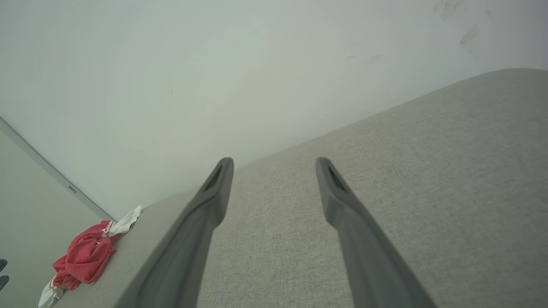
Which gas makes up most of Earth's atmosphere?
Nitrogen
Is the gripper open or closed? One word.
Open
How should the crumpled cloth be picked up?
Pinch a loose fold gently and lift slowly so it doesn't snag.
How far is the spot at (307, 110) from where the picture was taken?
approximately 597 mm
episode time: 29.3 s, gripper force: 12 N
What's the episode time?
29.3 s
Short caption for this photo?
Crumpled cloth near an empty gripper
